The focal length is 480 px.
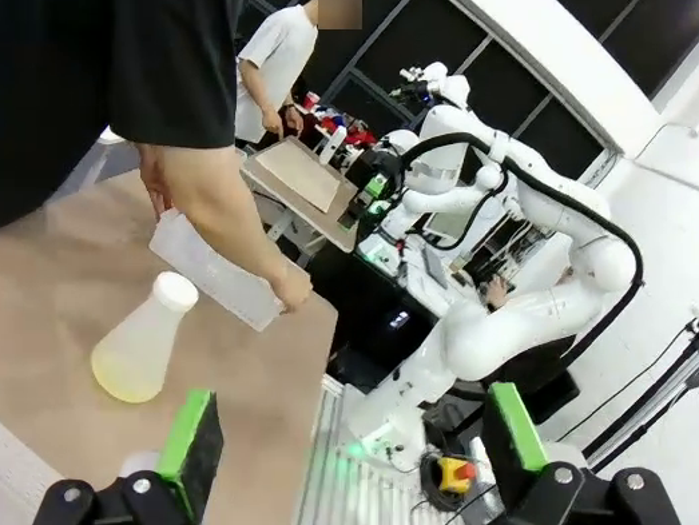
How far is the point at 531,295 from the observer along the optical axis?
3.075ft

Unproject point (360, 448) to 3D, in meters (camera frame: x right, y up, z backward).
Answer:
(0.023, -0.411, -1.016)

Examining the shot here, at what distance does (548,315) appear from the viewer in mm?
901

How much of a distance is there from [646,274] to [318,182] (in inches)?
105.47

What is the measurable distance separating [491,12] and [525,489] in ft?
16.574

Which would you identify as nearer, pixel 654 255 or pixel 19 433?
pixel 19 433

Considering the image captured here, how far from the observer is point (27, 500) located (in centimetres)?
35.0

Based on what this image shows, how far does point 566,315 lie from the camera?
897 millimetres

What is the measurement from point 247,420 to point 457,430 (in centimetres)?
257.3

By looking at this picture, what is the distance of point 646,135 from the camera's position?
4.462 metres

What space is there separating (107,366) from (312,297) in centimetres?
65.2

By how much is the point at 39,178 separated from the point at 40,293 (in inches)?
6.55

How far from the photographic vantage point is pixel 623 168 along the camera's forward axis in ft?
14.902

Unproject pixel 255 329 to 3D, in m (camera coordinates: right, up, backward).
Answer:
(-0.177, -0.126, -0.895)

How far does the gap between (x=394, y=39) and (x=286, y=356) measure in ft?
15.324

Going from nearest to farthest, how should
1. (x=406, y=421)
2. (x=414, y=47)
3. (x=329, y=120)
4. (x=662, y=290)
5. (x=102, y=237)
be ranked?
(x=102, y=237), (x=406, y=421), (x=662, y=290), (x=329, y=120), (x=414, y=47)

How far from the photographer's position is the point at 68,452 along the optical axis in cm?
44.1

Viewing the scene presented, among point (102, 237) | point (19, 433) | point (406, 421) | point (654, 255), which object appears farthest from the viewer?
point (654, 255)

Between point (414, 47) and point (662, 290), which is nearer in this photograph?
point (662, 290)

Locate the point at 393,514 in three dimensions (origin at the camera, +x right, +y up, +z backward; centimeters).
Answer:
(9.2, -53.4, -92.4)

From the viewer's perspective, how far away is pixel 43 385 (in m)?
0.480

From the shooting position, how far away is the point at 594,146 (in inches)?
193.10

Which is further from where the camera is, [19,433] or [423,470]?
[423,470]
